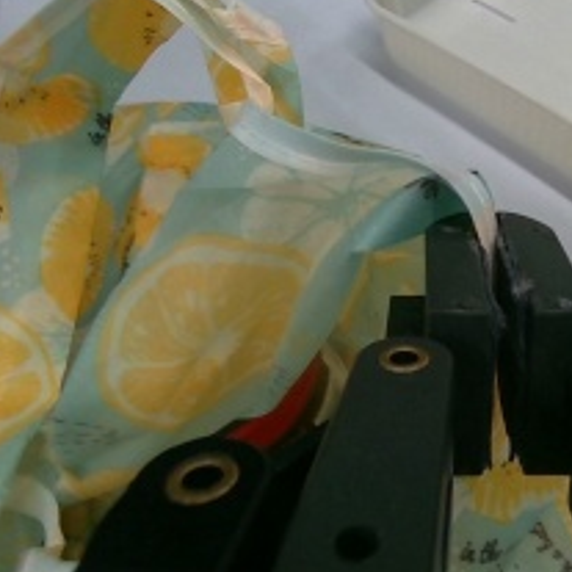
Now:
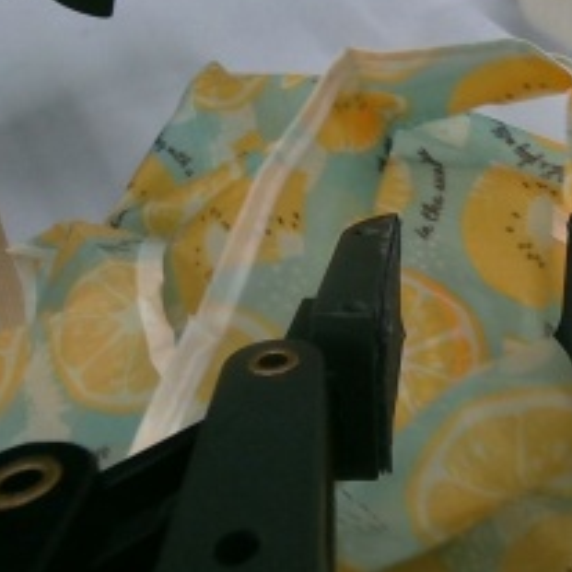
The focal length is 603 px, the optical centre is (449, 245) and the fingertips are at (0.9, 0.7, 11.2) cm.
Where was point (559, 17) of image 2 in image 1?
[416, 60]
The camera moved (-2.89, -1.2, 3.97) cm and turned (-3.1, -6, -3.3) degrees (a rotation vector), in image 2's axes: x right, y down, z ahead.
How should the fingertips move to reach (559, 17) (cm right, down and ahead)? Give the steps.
Same point in image 1: (416, 60)
Lens distortion: small
Without the rotation = (416, 60) rotated by (3.1, 6, 3.3) degrees = (491, 24)
Parallax in x = 491 − 559 = -68 px
Pixels from centre = 491 − 449 = 42 px
Depth = (focal length × move right − pixels from centre × move ahead) / parallax = (603 × (-2.89) − 42 × 3.97) / (-68) = (-1742.67 − 166.74) / (-68) = -1909.41 / (-68) = 28.1 cm
Right of the camera = (x − centre x) × depth / focal length = (559 − 449) × 28.1 / 603 = 5.1 cm
Down from the camera = (y − centre y) × depth / focal length = (17 − 245) × 28.1 / 603 = -10.6 cm
From the fingertips = (right, down, depth) − fingertips = (5.1, -10.6, 28.1) − (0.9, 0.7, 11.2) = (4.2, -11.3, 16.9) cm
Would closing now pinch that exact spot? no
